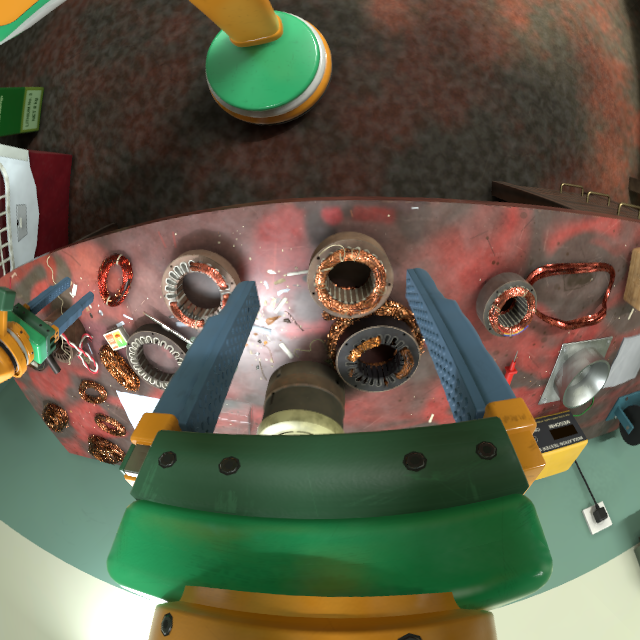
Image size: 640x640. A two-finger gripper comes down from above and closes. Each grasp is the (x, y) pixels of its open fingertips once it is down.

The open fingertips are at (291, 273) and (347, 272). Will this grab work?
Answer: Yes

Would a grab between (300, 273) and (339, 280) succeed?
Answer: Yes

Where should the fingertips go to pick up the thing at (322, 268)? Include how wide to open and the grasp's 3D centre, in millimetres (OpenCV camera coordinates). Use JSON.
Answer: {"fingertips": [[363, 274], [399, 270]], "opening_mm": 49, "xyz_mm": [82, -63, 406]}

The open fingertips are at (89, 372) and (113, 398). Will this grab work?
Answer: No

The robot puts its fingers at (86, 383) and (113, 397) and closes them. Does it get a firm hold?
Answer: No

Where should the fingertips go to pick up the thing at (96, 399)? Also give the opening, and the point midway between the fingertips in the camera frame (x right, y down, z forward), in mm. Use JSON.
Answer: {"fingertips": [[82, 376], [102, 403]], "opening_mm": 90, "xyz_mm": [-568, 176, 621]}

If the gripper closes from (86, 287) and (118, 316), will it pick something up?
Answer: No

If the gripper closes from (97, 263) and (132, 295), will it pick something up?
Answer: Yes

